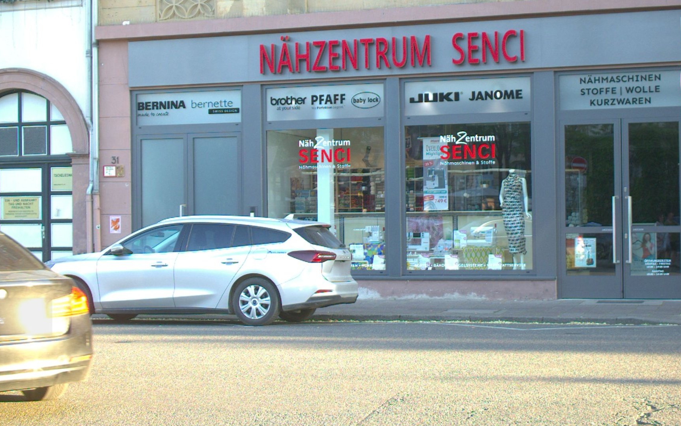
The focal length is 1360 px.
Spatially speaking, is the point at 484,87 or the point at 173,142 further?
the point at 173,142

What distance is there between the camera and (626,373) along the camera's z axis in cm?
1140

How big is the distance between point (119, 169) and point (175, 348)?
9422mm

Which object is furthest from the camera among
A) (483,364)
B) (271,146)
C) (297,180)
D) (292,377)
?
(297,180)

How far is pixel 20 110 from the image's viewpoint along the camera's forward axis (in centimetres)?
2432

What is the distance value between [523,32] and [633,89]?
1892 millimetres

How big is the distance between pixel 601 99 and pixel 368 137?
5.87 metres

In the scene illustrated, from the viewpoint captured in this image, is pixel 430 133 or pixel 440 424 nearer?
pixel 440 424

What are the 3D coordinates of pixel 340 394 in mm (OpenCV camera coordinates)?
(2, 1402, 10556)

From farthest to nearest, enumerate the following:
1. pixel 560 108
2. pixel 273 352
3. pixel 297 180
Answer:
pixel 297 180 → pixel 560 108 → pixel 273 352

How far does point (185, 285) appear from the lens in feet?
59.5

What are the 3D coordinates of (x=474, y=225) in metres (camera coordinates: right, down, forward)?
(2.24, 0.21, 22.79)

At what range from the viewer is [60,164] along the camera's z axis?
24.0m

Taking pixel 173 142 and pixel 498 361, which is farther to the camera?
pixel 173 142

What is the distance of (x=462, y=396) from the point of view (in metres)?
10.2

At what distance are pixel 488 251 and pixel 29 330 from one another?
45.5 feet

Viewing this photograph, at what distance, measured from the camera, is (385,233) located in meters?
23.0

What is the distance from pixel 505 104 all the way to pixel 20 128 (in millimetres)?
8880

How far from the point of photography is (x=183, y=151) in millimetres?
23108

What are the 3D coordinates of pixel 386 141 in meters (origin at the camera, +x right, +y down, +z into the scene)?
(0.86, -1.33, 25.49)

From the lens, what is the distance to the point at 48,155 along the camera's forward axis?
2410cm

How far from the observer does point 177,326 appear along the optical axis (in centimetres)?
1808

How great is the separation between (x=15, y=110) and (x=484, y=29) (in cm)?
868
